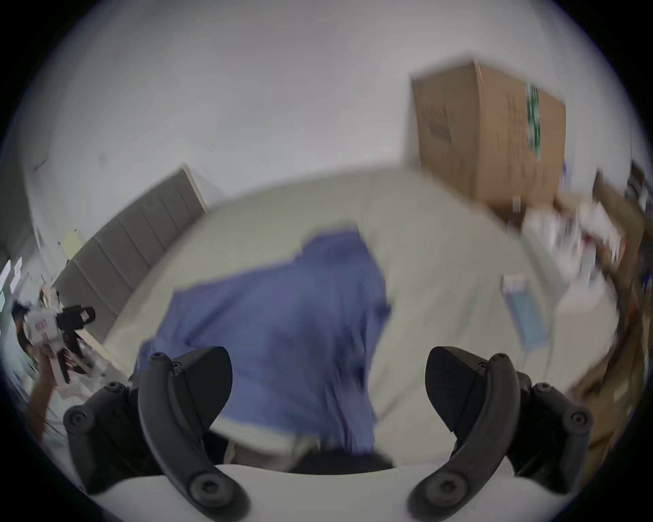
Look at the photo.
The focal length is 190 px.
[INFO] camera distance the spot at pixel column 225, row 216 minus the spot at pixel column 247, row 335: 0.65m
[INFO] the spot at pixel column 355, row 168 distance to camera: 1.04m
[INFO] viewer distance to the spot at pixel column 256, row 337: 0.35m
[INFO] the spot at pixel column 227, row 157 behind the spot at pixel column 248, row 223 (depth): 0.16m
[INFO] the spot at pixel column 358, row 324 camera distance: 0.34m
